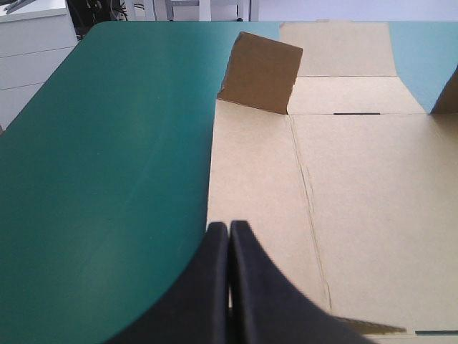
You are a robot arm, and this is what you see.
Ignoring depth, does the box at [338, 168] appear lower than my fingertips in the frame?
No.

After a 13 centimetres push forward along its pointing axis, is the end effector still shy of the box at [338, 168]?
Yes

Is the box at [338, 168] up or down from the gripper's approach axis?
Shift down.

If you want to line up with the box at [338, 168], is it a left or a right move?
Right, no doubt.

